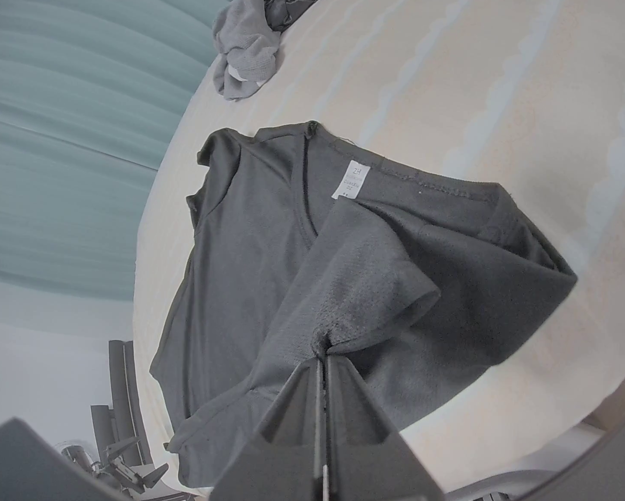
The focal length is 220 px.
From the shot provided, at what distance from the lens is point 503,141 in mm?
89

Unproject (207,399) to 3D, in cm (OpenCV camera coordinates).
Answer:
(-14.0, 19.7, 24.7)

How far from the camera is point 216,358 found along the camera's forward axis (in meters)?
0.243

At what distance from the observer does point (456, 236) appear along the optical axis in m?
0.094

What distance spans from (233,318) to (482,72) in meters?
0.301

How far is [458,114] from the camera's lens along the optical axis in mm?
108

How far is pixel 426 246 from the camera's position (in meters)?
0.105

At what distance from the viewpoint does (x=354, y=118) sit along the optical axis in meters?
0.166

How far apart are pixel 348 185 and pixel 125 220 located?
6.749 ft

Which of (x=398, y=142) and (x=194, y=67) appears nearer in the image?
(x=398, y=142)

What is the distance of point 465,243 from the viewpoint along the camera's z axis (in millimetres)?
89

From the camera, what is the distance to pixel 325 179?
0.174 m

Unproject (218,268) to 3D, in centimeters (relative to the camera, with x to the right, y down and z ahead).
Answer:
(-11.8, 2.3, 26.8)

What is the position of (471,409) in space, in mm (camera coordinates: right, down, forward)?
(77, 79, 80)

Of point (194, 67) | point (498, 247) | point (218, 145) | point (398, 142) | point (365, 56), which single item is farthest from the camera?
point (194, 67)

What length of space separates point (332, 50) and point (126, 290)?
9.305ft

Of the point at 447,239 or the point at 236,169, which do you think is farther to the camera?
the point at 236,169

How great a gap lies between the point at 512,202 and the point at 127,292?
2.955 meters

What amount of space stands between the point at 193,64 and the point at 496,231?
165.5 centimetres

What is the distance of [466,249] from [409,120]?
0.323 feet

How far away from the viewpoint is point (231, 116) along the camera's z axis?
1.200 feet

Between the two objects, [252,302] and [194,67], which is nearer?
[252,302]

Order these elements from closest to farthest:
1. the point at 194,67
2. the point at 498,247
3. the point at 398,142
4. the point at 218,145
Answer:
the point at 498,247 < the point at 398,142 < the point at 218,145 < the point at 194,67
